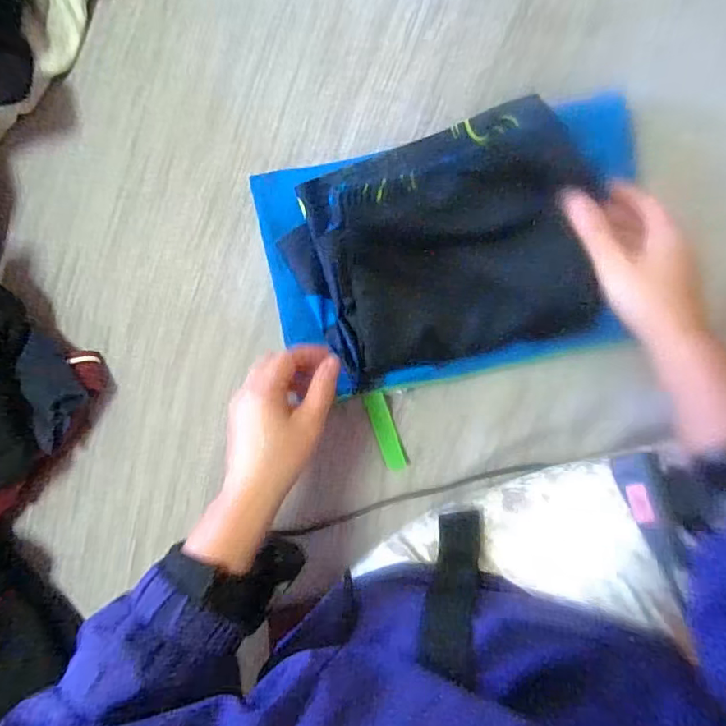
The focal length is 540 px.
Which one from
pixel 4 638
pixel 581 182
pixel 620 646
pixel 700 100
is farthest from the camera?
pixel 4 638

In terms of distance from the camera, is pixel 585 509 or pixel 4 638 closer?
pixel 585 509

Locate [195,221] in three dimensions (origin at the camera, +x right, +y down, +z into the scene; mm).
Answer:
(-154, -131, 500)

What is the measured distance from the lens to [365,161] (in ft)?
1.459

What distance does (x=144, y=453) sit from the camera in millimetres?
527

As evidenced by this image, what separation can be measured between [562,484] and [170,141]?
458 mm

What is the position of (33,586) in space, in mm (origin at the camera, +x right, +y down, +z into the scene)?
(-328, 222, 538)

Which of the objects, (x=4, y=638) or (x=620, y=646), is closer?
(x=620, y=646)

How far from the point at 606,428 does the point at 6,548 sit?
0.576 m

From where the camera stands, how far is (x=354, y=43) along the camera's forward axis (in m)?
0.466

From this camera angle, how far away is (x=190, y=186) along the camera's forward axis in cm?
50.0

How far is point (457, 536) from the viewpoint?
1.295 ft

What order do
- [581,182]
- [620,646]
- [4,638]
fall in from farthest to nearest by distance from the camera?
[4,638]
[581,182]
[620,646]

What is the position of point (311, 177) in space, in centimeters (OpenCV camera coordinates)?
(-4.2, -15.2, 44.4)

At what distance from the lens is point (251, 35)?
481mm

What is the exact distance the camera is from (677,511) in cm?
32.2

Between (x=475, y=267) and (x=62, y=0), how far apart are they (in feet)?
1.475

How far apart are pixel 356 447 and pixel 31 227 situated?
379mm

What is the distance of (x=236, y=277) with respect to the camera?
49.8 cm

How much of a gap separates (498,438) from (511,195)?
21.8 centimetres

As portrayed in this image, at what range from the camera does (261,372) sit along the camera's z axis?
39.3 cm

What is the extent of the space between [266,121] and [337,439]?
294mm

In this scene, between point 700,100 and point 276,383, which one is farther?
point 700,100
